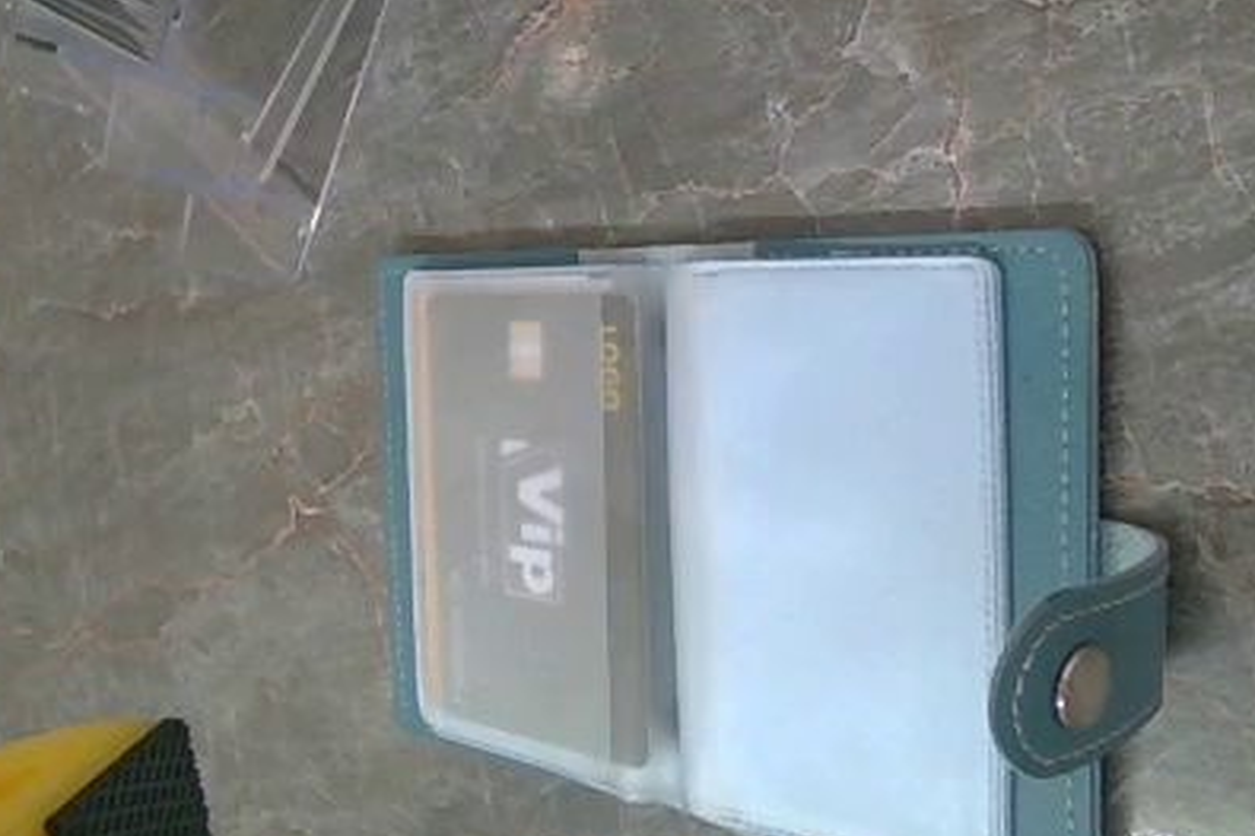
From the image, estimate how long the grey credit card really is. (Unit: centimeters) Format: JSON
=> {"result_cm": 8.8}
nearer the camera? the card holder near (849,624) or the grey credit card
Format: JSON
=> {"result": "card holder"}
